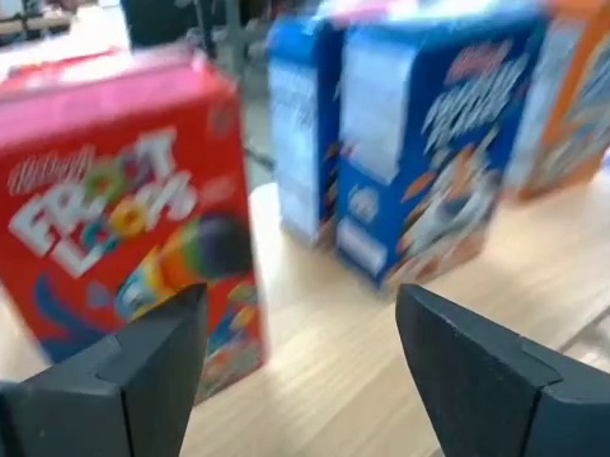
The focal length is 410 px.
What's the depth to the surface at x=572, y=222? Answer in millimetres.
260 mm

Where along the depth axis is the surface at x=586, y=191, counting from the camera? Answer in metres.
0.290 m

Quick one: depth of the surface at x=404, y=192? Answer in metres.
0.172 m

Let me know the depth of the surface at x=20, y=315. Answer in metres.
0.105 m

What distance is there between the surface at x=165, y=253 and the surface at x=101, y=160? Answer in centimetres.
3.5 cm

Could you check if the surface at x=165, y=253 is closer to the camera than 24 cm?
Yes

